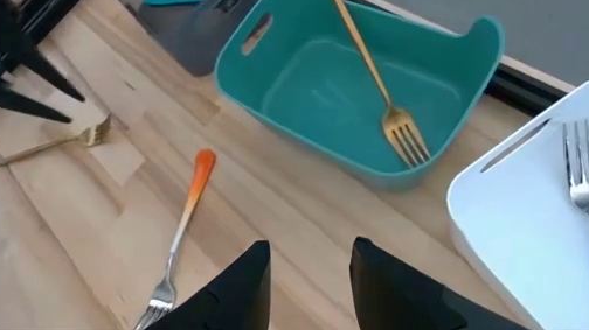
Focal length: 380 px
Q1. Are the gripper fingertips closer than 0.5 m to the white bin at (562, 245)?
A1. Yes.

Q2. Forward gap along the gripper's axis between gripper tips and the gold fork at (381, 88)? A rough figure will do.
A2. Something like 25 cm.

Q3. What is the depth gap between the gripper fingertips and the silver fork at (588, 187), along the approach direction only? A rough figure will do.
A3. 15 cm more.

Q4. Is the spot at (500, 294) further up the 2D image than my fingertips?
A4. No.

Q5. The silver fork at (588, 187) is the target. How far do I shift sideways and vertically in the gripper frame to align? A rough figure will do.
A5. The gripper should go 21 cm right and 4 cm down.

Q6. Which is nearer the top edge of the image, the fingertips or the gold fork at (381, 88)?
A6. The gold fork at (381, 88) is nearer the top of the image than the fingertips.

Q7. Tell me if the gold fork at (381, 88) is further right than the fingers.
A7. Yes.

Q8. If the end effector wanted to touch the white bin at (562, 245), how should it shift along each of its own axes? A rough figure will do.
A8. In the gripper's frame, the offset from the fingertips to the white bin at (562, 245) is 19 cm right, 8 cm down and 14 cm forward.

